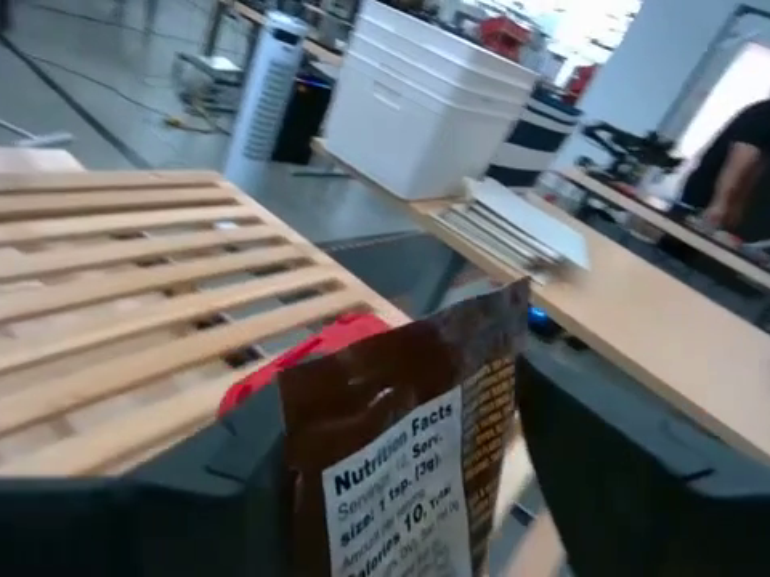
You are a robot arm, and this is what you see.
Camera distance of the orange packet at column 406, row 457 (centimeters)? No need to be exact. Format: JSON

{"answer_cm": 10}

